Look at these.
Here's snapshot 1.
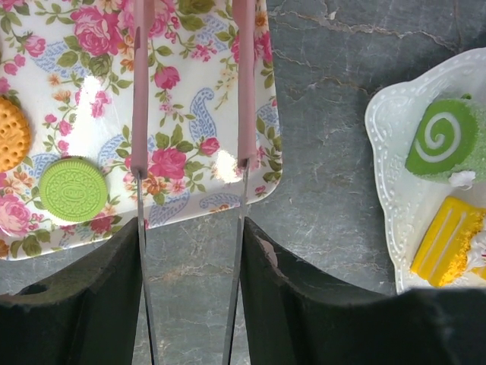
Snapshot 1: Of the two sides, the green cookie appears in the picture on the left.
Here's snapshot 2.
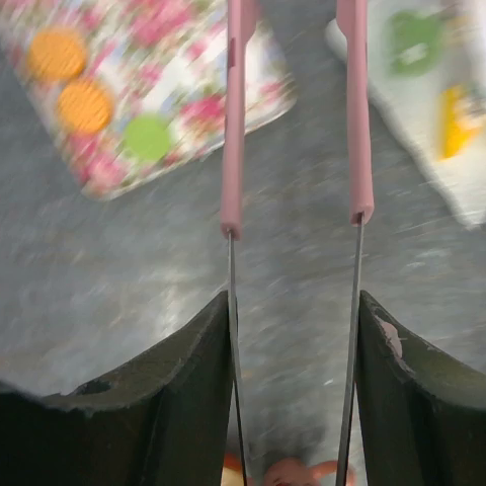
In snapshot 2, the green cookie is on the right.
